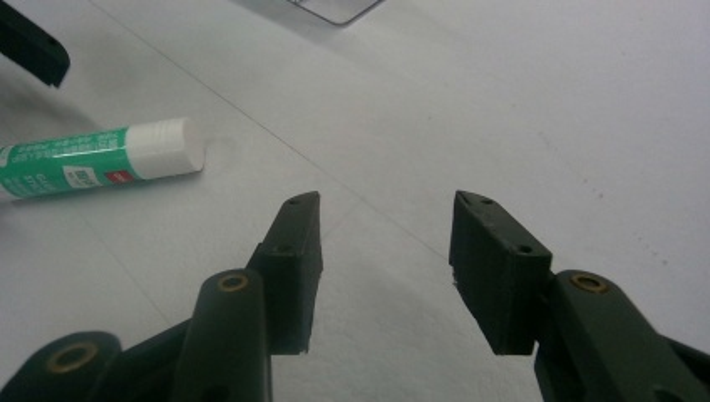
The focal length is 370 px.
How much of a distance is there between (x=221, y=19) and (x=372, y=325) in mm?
225

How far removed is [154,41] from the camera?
0.24m

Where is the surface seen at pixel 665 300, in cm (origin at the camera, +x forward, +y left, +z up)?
(13.9, -12.0, -3.9)

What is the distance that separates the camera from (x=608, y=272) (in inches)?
5.74

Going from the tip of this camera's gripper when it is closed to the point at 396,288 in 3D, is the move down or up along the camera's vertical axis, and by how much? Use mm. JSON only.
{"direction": "down", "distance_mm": 29}

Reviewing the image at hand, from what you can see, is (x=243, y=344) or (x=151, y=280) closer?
(x=243, y=344)

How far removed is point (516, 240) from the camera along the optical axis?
0.07 m

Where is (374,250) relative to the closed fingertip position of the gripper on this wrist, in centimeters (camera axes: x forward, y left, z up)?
(4.2, 0.0, -1.5)

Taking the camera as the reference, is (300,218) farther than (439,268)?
No

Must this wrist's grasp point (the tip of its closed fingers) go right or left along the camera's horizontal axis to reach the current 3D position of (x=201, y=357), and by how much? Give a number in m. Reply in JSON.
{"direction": "left", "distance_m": 0.031}

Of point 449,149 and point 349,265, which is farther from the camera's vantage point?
point 449,149

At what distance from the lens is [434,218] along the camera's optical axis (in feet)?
0.53

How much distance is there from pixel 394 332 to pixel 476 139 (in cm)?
10.3

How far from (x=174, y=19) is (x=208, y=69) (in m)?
0.06

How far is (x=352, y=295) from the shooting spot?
0.14 metres

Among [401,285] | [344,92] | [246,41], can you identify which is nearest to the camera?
[401,285]

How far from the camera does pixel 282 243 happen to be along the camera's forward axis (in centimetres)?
7.8

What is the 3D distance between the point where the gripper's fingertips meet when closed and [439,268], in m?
0.05

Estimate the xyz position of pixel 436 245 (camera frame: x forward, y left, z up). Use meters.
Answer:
(0.155, -0.035, -0.019)

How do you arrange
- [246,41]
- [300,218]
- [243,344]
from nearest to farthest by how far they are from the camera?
[243,344]
[300,218]
[246,41]

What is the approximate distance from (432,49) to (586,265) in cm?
14.6

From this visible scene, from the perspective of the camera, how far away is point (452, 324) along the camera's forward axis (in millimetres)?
138

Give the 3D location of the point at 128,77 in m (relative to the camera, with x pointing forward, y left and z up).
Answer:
(0.220, 0.137, 0.074)

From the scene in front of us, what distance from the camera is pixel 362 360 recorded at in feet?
0.44

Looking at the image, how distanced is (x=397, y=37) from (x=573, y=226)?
150mm

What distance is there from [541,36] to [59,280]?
0.28 meters

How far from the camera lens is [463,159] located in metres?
0.18
